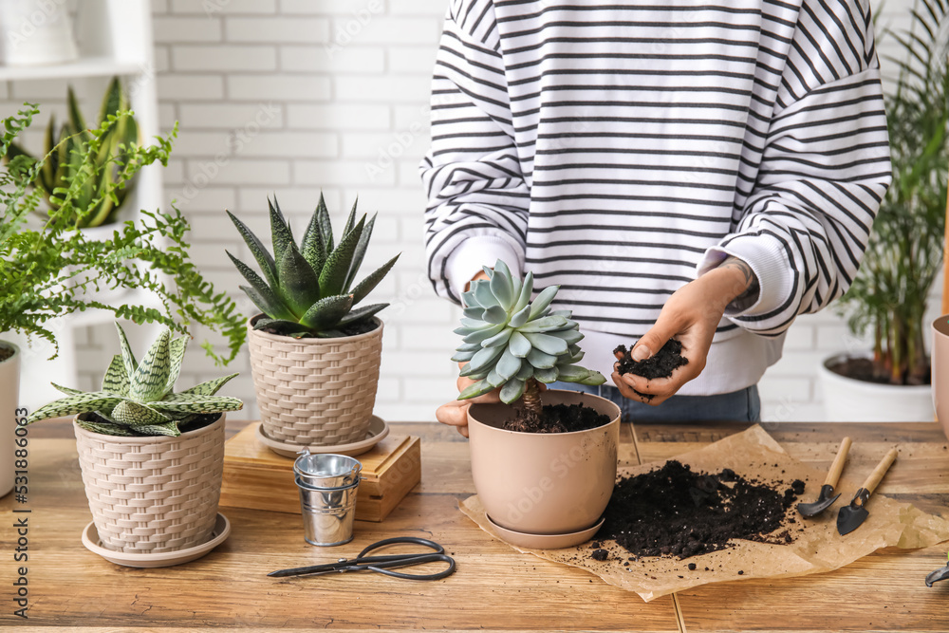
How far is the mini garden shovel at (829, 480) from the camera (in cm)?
102.4
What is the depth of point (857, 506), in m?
0.992
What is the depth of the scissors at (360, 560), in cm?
91.5
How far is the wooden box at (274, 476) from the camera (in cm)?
105.7
